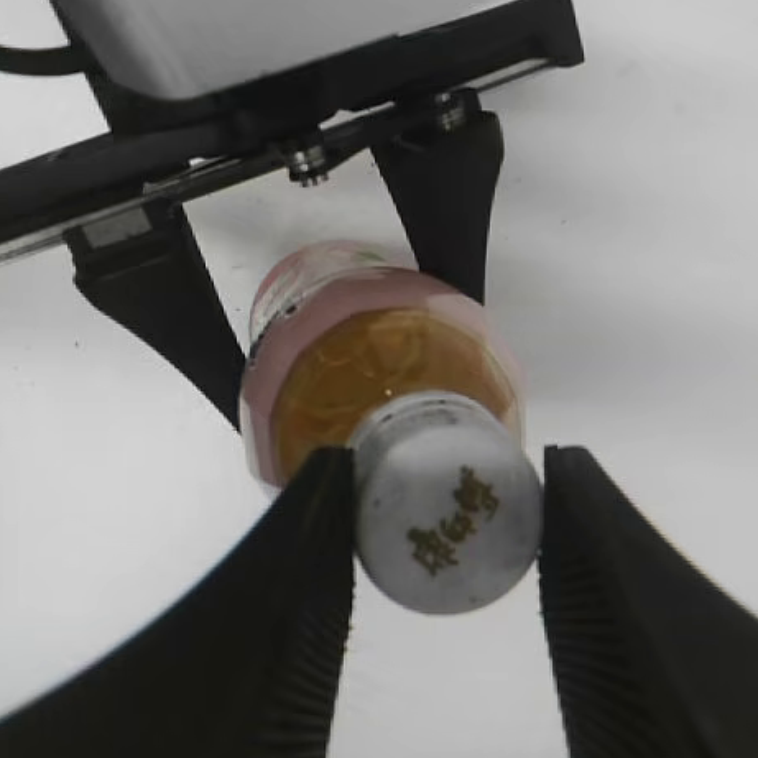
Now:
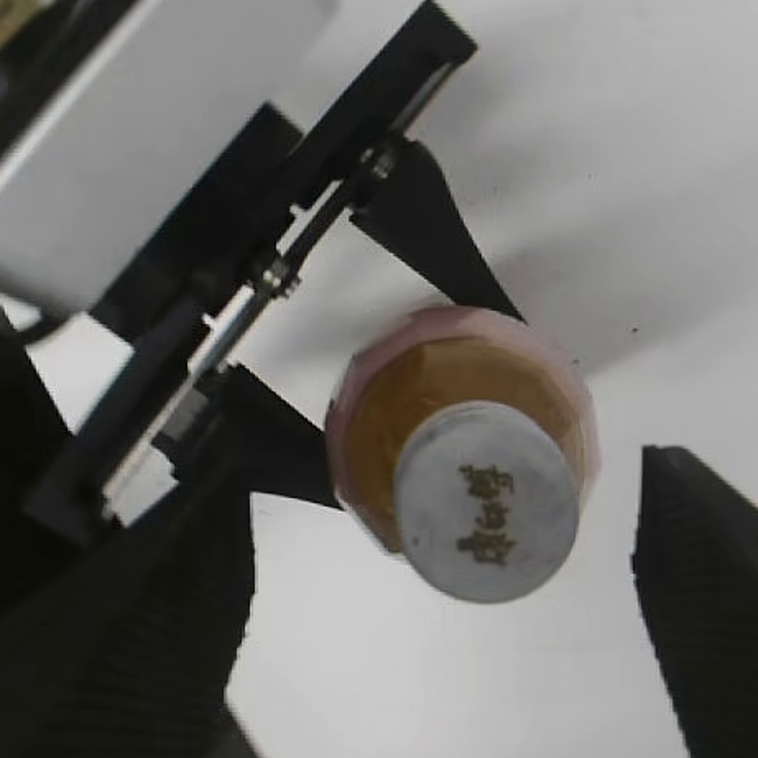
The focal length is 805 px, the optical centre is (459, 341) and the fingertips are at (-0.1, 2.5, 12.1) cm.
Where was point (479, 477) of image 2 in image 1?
[472, 486]
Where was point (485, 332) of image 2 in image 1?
[476, 327]
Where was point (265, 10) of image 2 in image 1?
out of view
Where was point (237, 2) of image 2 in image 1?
out of view
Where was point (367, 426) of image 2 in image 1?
[322, 366]
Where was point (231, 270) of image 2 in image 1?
[268, 131]
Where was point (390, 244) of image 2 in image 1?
[396, 186]
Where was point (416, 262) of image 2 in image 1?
[410, 216]
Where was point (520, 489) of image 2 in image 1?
[497, 521]
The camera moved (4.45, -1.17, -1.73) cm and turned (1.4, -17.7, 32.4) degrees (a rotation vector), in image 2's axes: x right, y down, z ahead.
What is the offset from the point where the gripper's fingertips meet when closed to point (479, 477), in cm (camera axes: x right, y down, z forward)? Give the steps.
Match in image 1: (472, 486)
Lens distortion: small
Without the rotation = (472, 486) rotated by (-1.4, 17.7, -32.4) degrees = (807, 412)
Shift in x = 807 - 479 = 328 px
Pixels from centre = 807 - 459 = 348 px
Depth = (focal length * move right - pixels from centre * move ahead) / shift = (805 * 4.45 - 348 * (-1.73)) / 328 = (3582.25 - (-602.04)) / 328 = 4184.29 / 328 = 12.8 cm
Right of the camera = (x - centre x) * depth / focal length = (479 - 459) * 12.8 / 805 = 0.3 cm
Down from the camera = (y - centre y) * depth / focal length = (477 - 341) * 12.8 / 805 = 2.2 cm
Offset = (right, down, depth) - fingertips = (0.3, 2.2, 12.8) - (-0.1, 2.5, 12.1) = (0.4, -0.3, 0.7) cm
Would the fingertips close on that exact spot? maybe
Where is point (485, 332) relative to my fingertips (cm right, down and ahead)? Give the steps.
Match in image 1: (476, 327)
Lens distortion: small
Without the rotation = (476, 327) rotated by (-1.4, 17.7, -32.4) degrees = (715, 267)
Shift in x = 715 - 485 = 230 px
Pixels from centre = 715 - 459 = 256 px
Depth = (focal length * move right - pixels from centre * move ahead) / shift = (805 * 4.45 - 256 * (-1.73)) / 230 = (3582.25 - (-442.88)) / 230 = 4025.13 / 230 = 17.5 cm
Right of the camera = (x - centre x) * depth / focal length = (485 - 459) * 17.5 / 805 = 0.6 cm
Down from the camera = (y - centre y) * depth / focal length = (332 - 341) * 17.5 / 805 = -0.2 cm
Offset = (right, down, depth) - fingertips = (0.6, -0.2, 17.5) - (-0.1, 2.5, 12.1) = (0.7, -2.7, 5.4) cm
Would the fingertips close on that exact spot? no
